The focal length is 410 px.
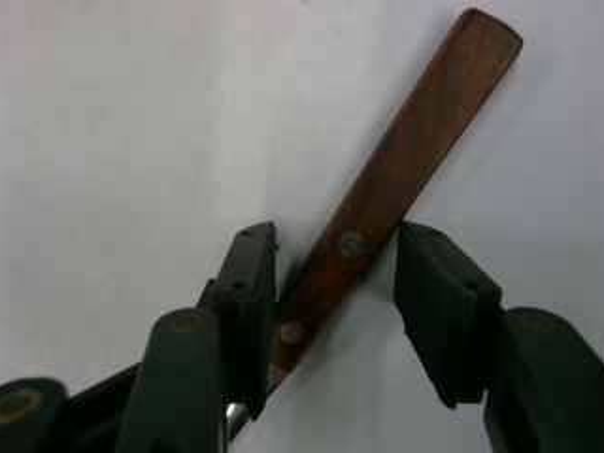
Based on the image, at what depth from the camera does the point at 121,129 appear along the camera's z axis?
10.9cm

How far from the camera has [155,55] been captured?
4.17 inches

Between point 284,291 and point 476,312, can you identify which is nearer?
point 476,312

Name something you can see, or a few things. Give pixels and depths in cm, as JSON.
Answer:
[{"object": "fork", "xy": [404, 170], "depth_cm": 9.8}]

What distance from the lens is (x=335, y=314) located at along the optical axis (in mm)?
112

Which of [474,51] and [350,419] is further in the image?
[350,419]

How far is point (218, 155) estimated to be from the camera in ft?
0.355

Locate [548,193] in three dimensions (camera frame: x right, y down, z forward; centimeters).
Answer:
(6.4, -0.9, 10.5)

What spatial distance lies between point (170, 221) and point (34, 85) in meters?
0.051

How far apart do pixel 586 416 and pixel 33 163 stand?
0.130 metres

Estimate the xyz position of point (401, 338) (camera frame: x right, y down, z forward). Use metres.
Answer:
(0.027, 0.031, 0.112)

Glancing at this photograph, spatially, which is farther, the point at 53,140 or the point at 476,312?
the point at 53,140

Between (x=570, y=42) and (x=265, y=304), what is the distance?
3.86 inches

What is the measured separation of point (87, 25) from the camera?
4.16 inches

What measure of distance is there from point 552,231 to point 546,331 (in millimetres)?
55

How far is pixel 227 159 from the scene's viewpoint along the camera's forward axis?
10.8 centimetres

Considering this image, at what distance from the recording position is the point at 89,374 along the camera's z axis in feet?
0.388

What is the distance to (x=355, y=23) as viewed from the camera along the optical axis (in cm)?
10.2
